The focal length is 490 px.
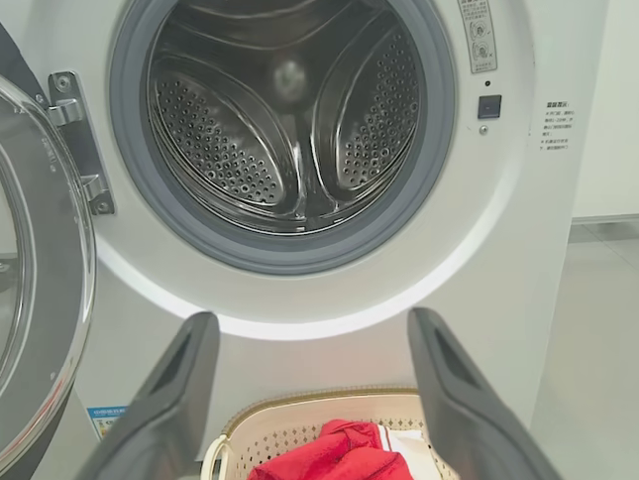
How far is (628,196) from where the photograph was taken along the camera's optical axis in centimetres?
126.5

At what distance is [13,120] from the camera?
0.334 meters

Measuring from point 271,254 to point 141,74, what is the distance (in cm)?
23.7

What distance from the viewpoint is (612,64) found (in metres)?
1.107

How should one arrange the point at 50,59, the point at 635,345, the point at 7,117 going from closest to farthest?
the point at 7,117 → the point at 50,59 → the point at 635,345

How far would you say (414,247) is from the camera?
0.560m

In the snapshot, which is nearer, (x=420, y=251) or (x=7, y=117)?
(x=7, y=117)

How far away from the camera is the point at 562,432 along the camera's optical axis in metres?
0.795

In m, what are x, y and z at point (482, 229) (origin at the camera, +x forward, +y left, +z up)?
(0.547, -0.183, 0.011)

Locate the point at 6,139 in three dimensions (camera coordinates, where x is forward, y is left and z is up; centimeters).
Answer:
(33.3, 22.0, 7.1)

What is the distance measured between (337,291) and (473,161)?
0.211m

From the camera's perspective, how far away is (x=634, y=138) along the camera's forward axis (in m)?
1.194

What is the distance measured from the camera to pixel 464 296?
1.941 feet

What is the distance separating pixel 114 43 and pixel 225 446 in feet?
1.481

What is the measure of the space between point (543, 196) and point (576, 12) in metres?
0.180

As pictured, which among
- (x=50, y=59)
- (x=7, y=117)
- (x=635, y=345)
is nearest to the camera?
(x=7, y=117)

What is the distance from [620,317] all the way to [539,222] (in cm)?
81.1

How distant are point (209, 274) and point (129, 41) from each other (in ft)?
0.854

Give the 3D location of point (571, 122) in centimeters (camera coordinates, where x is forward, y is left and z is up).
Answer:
(49.7, -25.4, 11.8)

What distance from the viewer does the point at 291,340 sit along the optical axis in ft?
1.984

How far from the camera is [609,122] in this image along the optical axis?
3.853 ft

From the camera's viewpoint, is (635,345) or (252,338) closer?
(252,338)
